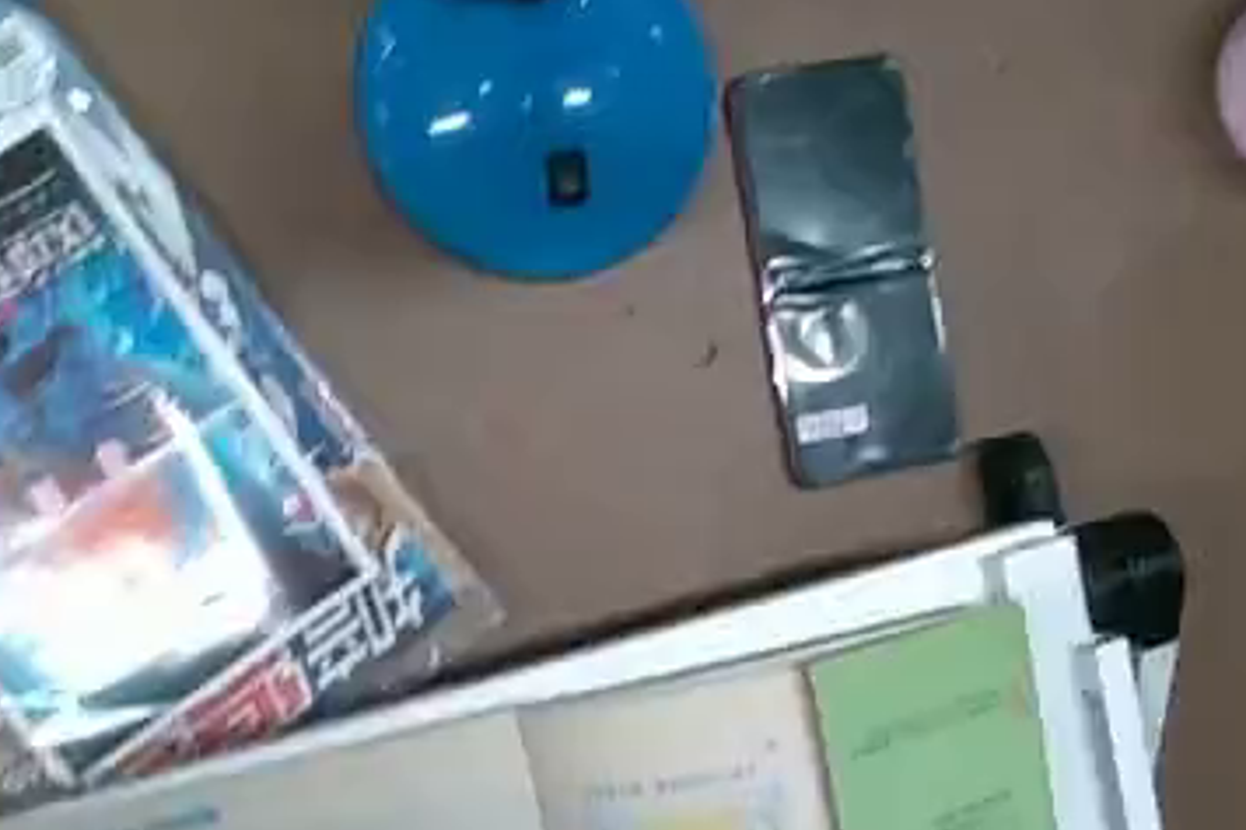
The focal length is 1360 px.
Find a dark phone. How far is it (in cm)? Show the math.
Pixel: (817, 131)
Opposite edges: (809, 63), (878, 470)
Size in the image = √((878 - 809)² + (470 - 63)²) = 413 px
Actual size ≈ 16.7 cm
Depth = focal length × actual size / size in the image = 1360 × 16.7 / 413 = 55.0 cm
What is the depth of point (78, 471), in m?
0.49
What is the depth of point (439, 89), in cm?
51.1
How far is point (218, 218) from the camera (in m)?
0.51
